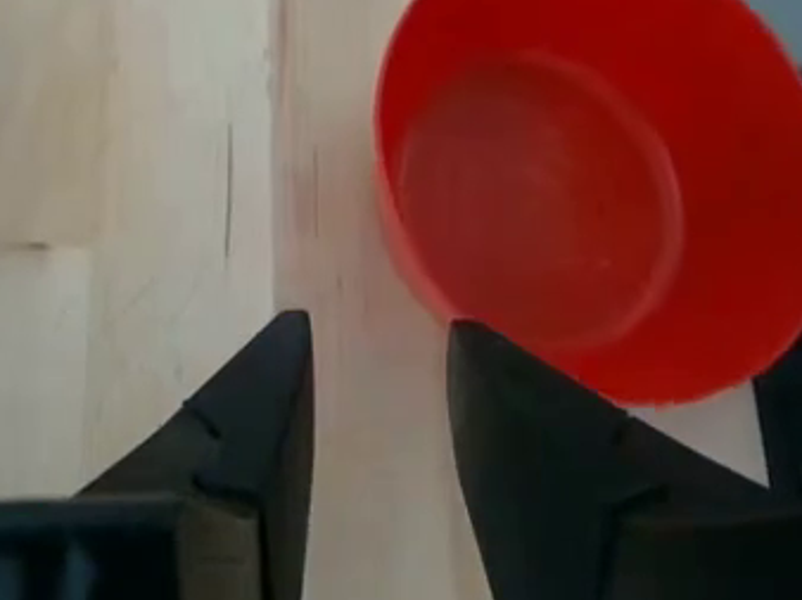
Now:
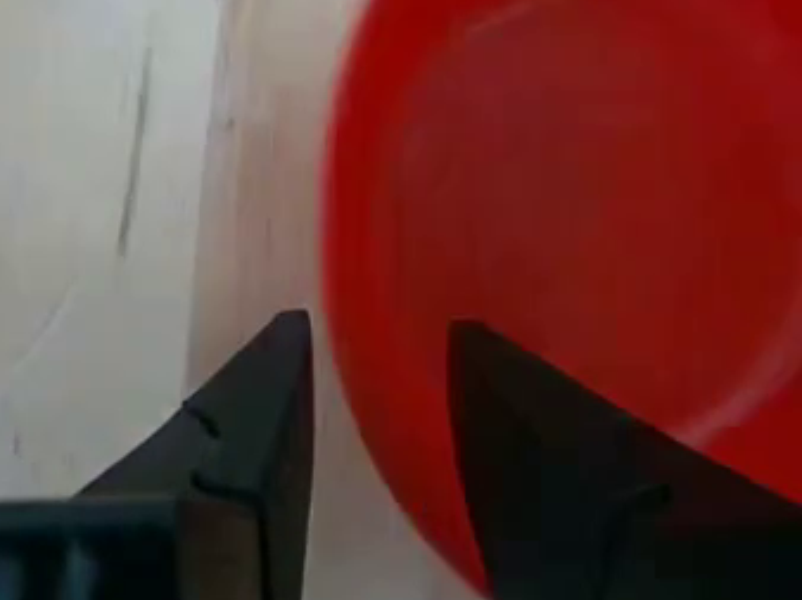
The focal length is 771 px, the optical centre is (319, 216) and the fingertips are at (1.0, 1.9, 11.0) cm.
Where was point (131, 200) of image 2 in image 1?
[229, 223]
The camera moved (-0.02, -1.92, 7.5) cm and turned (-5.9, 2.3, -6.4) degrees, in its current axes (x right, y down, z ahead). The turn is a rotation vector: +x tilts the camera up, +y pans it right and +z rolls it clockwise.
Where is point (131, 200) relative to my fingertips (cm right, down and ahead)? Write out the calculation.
Same point in image 1: (229, 223)
Lens distortion: small
Without the rotation = (229, 223) rotated by (5.9, -2.3, 6.4) degrees = (201, 131)
Parallax in x = 201 - 131 = 70 px
Pixels from centre = 201 - 319 = -118 px
Depth = (focal length · move right - pixels from centre · move ahead) / parallax = (771 · (-0.02) - (-118) · 7.5) / 70 = (-15.42 - (-885)) / 70 = 869.58 / 70 = 12.4 cm
Right of the camera = (x - centre x) · depth / focal length = (131 - 319) · 12.4 / 771 = -3.0 cm
Down from the camera = (y - centre y) · depth / focal length = (200 - 216) · 12.4 / 771 = -0.3 cm
From the fingertips = (right, down, depth) - fingertips = (-3.0, -0.3, 12.4) - (1.0, 1.9, 11.0) = (-4.0, -2.2, 1.4) cm
Between the fingers? no
